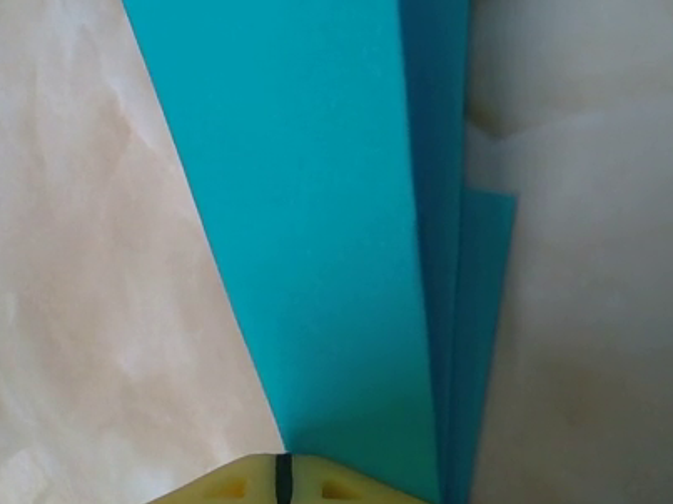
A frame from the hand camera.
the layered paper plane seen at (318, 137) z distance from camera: 7.2 cm
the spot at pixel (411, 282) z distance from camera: 7.3 cm
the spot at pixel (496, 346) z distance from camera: 7.5 cm
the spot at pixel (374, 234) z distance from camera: 7.3 cm
